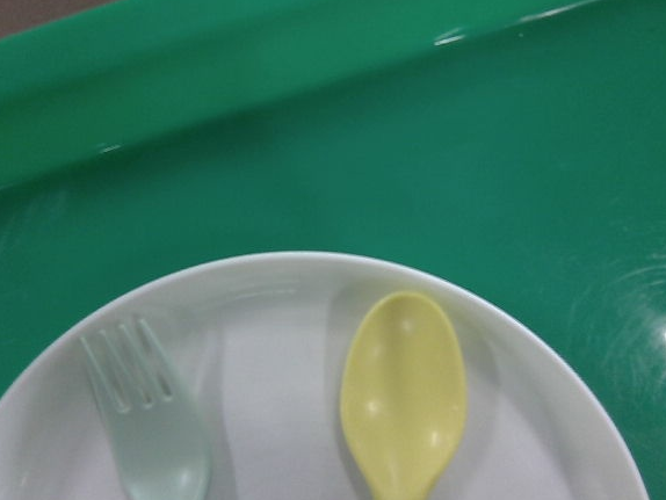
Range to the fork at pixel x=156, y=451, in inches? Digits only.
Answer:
5.9
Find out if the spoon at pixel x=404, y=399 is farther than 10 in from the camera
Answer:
no
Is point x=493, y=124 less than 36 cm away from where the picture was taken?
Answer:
yes
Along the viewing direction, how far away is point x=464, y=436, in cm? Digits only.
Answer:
14.8
